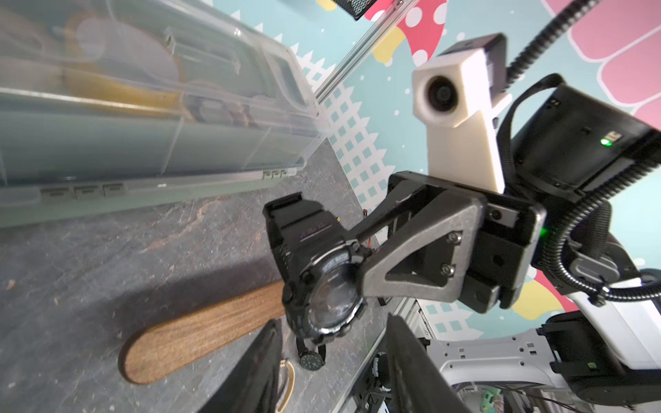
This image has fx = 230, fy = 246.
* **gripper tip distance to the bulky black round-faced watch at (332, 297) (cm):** 2.2
